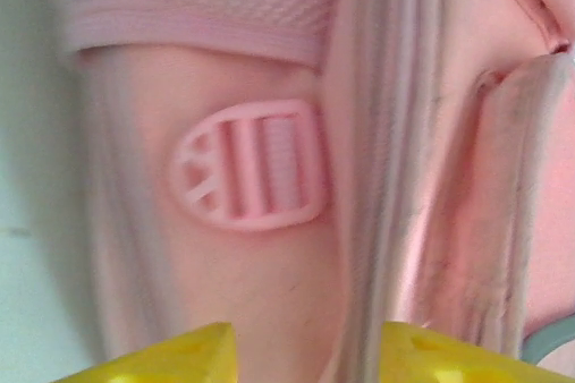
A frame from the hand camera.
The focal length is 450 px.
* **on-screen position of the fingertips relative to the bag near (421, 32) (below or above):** below
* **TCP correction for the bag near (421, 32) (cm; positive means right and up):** (+3, +6)
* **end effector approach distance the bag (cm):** 6
